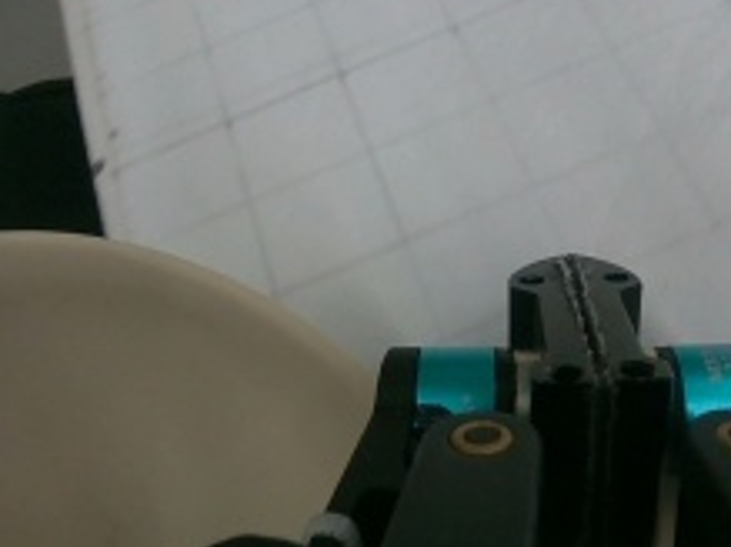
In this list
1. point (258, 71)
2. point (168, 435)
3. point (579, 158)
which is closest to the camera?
point (168, 435)

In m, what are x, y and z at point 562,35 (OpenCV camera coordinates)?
(0.036, -0.044, 0.131)

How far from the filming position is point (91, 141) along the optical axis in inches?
6.04

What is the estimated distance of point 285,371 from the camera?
0.315 ft

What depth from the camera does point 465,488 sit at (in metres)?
0.06

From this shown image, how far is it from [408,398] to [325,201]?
0.199ft

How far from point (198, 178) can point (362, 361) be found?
0.181ft

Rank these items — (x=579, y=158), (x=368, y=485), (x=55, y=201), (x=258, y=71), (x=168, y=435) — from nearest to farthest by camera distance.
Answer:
1. (x=368, y=485)
2. (x=168, y=435)
3. (x=579, y=158)
4. (x=258, y=71)
5. (x=55, y=201)

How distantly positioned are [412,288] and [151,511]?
50 millimetres

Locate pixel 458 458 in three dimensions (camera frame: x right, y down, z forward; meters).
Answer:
(0.008, 0.017, 0.064)

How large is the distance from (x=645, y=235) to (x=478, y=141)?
0.03 m

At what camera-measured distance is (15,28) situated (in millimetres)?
1115

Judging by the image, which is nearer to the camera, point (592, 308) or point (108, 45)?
point (592, 308)

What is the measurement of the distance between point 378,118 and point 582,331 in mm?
70

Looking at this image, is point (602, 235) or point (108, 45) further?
point (108, 45)

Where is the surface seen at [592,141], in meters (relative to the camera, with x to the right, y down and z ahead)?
(0.039, -0.023, 0.121)

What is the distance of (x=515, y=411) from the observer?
0.08m

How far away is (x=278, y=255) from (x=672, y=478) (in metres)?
0.08

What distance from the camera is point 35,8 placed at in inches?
44.21

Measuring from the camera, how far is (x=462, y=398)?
7.7 centimetres

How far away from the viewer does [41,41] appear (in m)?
1.09

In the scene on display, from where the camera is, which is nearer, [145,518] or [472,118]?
[145,518]

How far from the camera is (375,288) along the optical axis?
0.12 m
